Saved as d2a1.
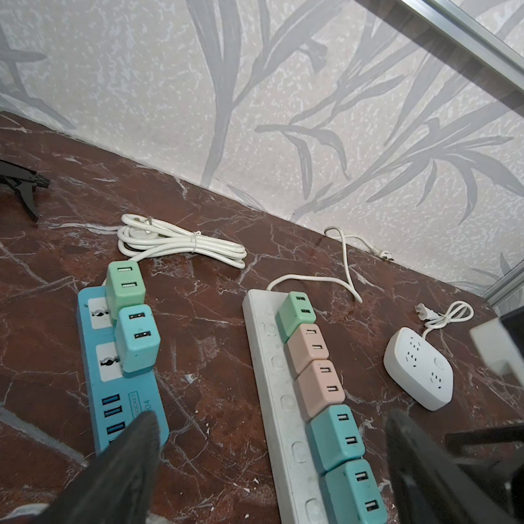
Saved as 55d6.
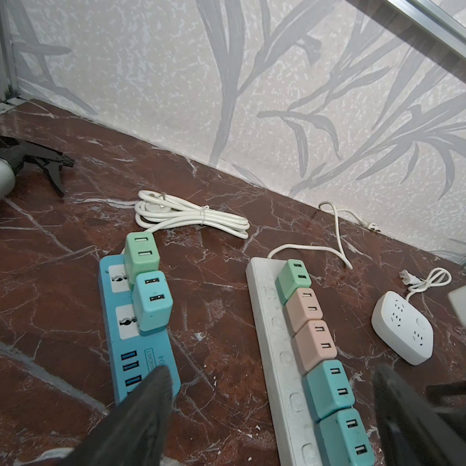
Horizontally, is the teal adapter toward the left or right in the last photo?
right
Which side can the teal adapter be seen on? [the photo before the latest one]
right
